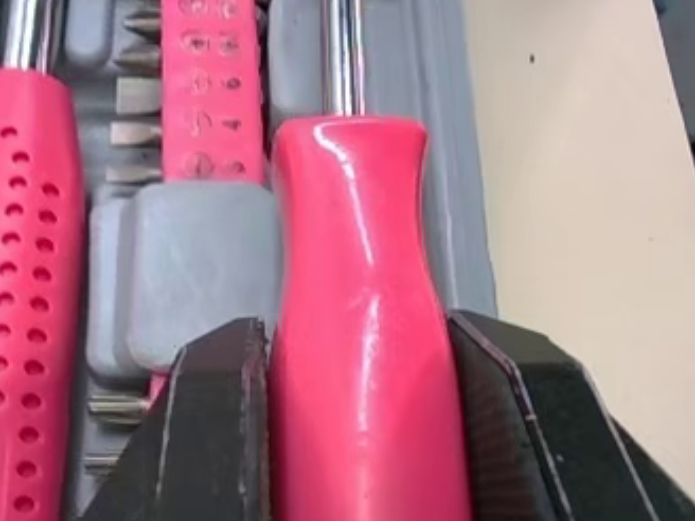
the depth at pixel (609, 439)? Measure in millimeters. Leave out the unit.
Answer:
69
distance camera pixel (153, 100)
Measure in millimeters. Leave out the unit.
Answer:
139
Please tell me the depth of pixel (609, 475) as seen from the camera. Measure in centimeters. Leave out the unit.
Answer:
6.5
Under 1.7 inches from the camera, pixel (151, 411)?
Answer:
no
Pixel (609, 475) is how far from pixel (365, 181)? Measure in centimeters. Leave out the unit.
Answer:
4.4
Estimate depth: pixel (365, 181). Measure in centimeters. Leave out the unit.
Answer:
9.6
